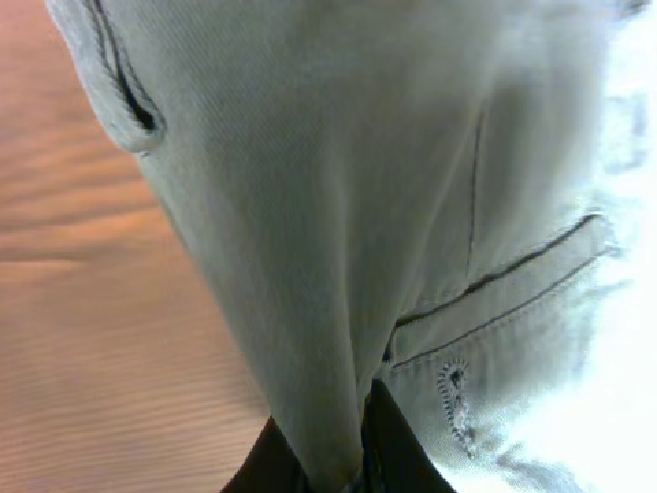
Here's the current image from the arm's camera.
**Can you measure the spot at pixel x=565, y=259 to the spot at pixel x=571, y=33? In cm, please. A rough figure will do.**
10

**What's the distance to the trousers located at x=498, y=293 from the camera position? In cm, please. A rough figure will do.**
19

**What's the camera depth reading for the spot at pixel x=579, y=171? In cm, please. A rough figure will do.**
19

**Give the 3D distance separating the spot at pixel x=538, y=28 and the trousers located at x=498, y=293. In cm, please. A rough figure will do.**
12

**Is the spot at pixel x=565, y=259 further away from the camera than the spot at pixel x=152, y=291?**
no

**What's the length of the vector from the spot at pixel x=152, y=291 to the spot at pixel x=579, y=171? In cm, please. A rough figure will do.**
21

